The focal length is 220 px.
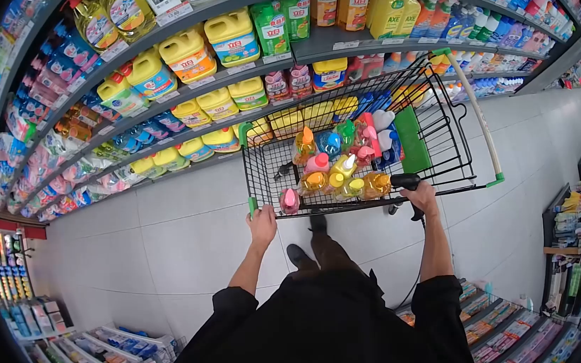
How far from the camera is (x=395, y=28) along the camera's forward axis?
0.595 m

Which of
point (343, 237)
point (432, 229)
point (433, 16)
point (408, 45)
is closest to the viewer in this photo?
point (432, 229)

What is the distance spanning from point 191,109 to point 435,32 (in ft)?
3.767

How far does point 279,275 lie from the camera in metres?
1.368

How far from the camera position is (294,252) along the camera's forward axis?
1379mm

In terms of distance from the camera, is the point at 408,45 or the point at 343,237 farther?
the point at 343,237

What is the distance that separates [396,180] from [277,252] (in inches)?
40.70

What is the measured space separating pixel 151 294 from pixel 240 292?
1711mm

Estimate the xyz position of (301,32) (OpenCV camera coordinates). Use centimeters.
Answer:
(3.5, -54.2, 65.6)

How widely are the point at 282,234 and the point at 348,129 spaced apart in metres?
0.960

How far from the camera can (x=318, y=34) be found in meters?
0.739

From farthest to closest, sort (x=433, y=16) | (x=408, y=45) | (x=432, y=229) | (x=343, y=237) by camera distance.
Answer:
(x=343, y=237) → (x=408, y=45) → (x=433, y=16) → (x=432, y=229)

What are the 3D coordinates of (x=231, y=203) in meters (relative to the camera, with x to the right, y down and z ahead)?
(-0.433, 0.165, 1.553)

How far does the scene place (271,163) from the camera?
102.0 cm

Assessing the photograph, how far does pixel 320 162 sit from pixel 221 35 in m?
0.556

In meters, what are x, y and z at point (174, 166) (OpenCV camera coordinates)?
(-0.795, -0.092, 1.339)

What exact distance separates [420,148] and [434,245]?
46.5 centimetres

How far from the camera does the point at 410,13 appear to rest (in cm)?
51.0

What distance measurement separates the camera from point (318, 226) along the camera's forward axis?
1.420 metres

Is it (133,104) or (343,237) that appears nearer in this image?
(133,104)

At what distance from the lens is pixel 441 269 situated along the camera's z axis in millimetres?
342

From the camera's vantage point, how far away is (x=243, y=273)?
494 mm
